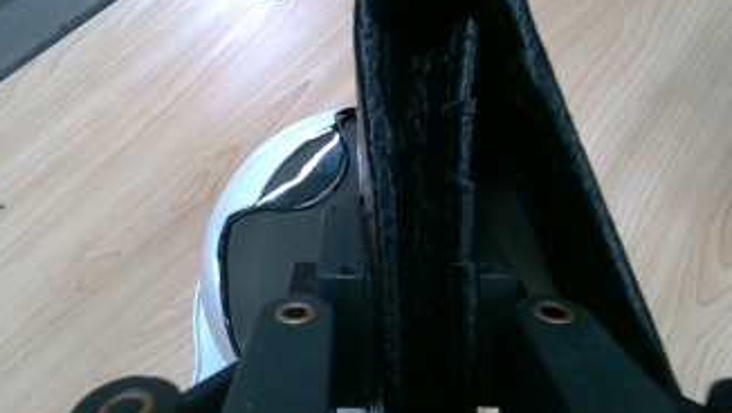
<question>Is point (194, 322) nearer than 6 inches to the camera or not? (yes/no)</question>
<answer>no</answer>
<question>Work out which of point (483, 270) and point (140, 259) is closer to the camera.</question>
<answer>point (483, 270)</answer>
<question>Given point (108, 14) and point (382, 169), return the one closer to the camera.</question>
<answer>point (382, 169)</answer>
